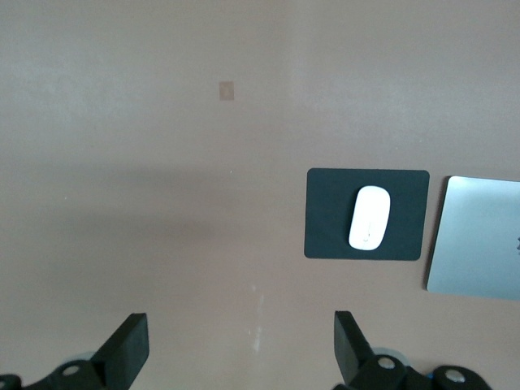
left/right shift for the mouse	19.6 centimetres right
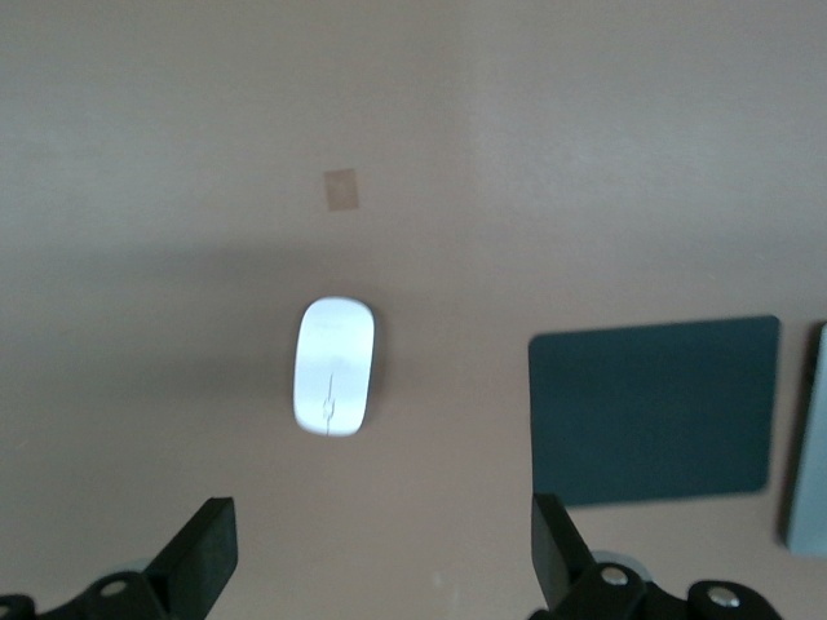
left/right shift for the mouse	5.6 centimetres left
